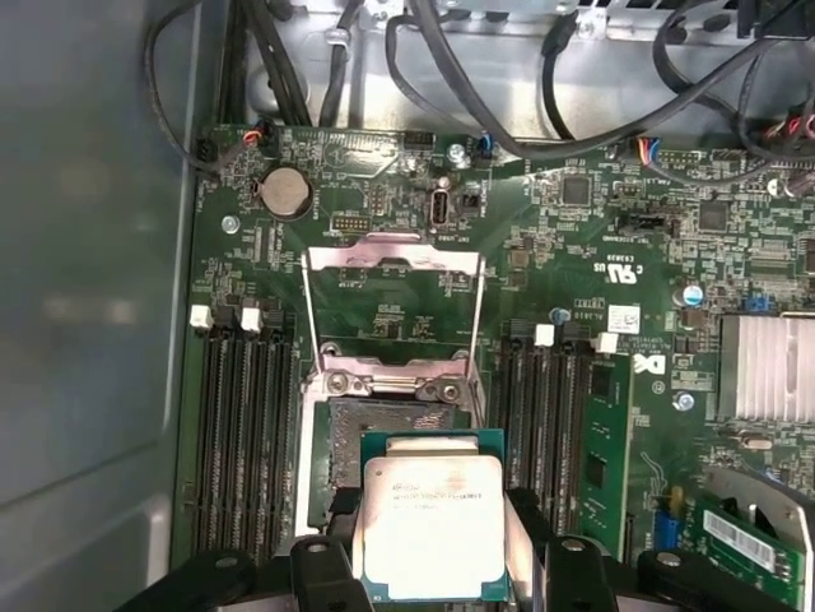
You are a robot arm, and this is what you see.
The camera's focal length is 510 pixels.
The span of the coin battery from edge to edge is 2.4 cm.
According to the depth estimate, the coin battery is 21.1 cm from the camera.
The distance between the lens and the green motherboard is 21.2 cm.
